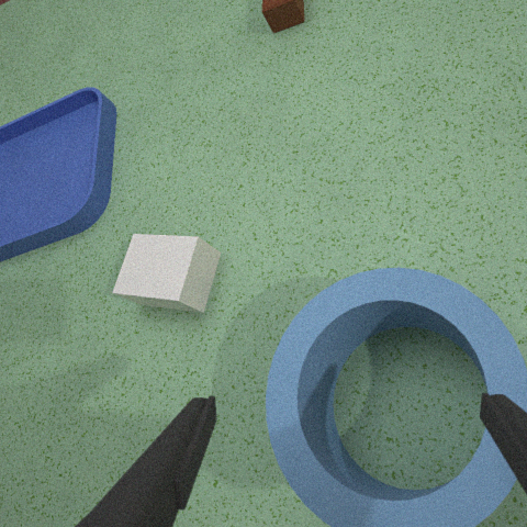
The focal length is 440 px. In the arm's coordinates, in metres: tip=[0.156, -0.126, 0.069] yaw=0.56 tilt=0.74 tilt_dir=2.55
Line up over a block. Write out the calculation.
Block: at (168, 271)
Spot straight below the gripper: (401, 421)
Offset right in the image: about -0.129 m
Offset up in the image: about 0.088 m
Image right, in the arm's axes = (cos(yaw), sin(yaw)) = (cos(0.56), sin(0.56)) = (0.847, 0.531)
Image up, in the arm's axes = (-sin(yaw), cos(yaw)) = (-0.531, 0.847)
Move = offset right * image right + offset up * image up = -0.129 * (0.847, 0.531) + 0.088 * (-0.531, 0.847) = (-0.156, 0.006) m
Target = tip + move = (0.156, -0.126) + (-0.156, 0.006) = (0.000, -0.120) m
Distance to move = sqrt((-0.156)^2 + 0.006^2) = 0.156 m
Already lined up (within 0.02 m)? 0.156 >= 0.02, so no
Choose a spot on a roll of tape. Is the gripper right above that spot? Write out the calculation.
Roll of tape: at (318, 371)
Spot straight below the gripper: (401, 421)
Offset right in the image: about -0.033 m
Offset up in the image: about 0.022 m
Image right, in the arm's axes = (cos(yaw), sin(yaw)) = (cos(0.56), sin(0.56)) = (0.847, 0.531)
Image up, in the arm's axes = (-sin(yaw), cos(yaw)) = (-0.531, 0.847)
Move = offset right * image right + offset up * image up = -0.033 * (0.847, 0.531) + 0.022 * (-0.531, 0.847) = (-0.040, 0.001) m
Target = tip + move = (0.156, -0.126) + (-0.040, 0.001) = (0.116, -0.125) m
Distance to move = sqrt((-0.040)^2 + 0.001^2) = 0.040 m
Lined up (within 0.02 m)? 0.040 >= 0.02, so no
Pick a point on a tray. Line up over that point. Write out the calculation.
Tray: at (41, 177)
Spot straight below the gripper: (401, 421)
Offset right in the image: about -0.299 m
Offset up in the image: about 0.212 m
Image right, in the arm's axes = (cos(yaw), sin(yaw)) = (cos(0.56), sin(0.56)) = (0.847, 0.531)
Image up, in the arm's axes = (-sin(yaw), cos(yaw)) = (-0.531, 0.847)
Move = offset right * image right + offset up * image up = -0.299 * (0.847, 0.531) + 0.212 * (-0.531, 0.847) = (-0.366, 0.021) m
Target = tip + move = (0.156, -0.126) + (-0.366, 0.021) = (-0.210, -0.105) m
Distance to move = sqrt((-0.366)^2 + 0.021^2) = 0.367 m
Already lined up (within 0.02 m)? 0.367 >= 0.02, so no
